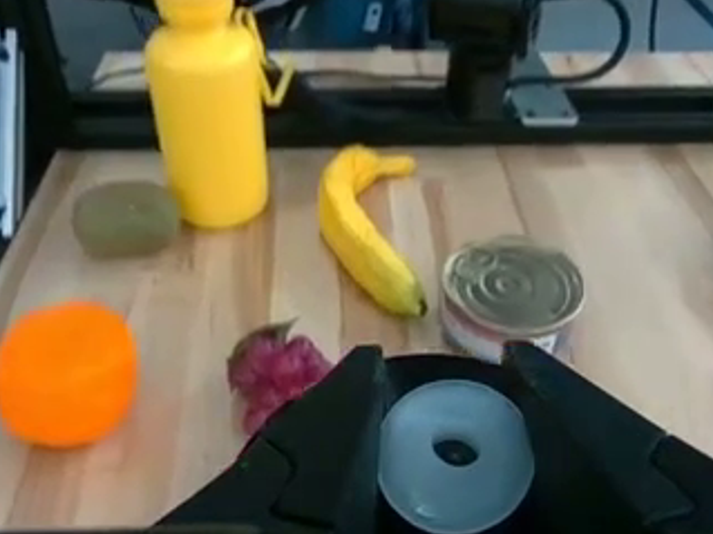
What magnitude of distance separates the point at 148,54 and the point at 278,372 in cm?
23.0

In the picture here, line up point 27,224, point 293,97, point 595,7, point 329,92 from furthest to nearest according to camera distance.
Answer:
point 595,7 → point 329,92 → point 293,97 → point 27,224

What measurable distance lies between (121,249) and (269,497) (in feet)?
1.54

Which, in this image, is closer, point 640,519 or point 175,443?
point 640,519

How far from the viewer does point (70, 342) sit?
14.95 inches

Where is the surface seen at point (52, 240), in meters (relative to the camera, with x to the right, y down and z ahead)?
(-0.217, -0.019, 0.528)

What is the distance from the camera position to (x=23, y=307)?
47.6cm

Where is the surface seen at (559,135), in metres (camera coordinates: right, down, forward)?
(0.177, -0.115, 0.625)

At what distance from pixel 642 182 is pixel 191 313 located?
1.234 feet

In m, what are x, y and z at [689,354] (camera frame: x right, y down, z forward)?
(0.209, 0.055, 0.448)

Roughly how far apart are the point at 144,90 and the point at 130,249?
20.6cm

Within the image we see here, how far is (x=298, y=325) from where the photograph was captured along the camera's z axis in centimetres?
46.7

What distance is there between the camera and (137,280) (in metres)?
0.50

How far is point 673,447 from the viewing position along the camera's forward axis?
73 millimetres

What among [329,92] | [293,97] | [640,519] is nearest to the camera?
[640,519]

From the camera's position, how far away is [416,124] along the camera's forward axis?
616mm

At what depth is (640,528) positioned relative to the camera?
63mm

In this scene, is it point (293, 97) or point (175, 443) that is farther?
point (293, 97)

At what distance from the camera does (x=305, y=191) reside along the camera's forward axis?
57.7 cm

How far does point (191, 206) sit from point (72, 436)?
19.9cm

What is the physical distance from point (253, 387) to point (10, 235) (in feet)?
0.84

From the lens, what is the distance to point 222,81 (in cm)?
46.6

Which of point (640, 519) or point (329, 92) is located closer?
point (640, 519)
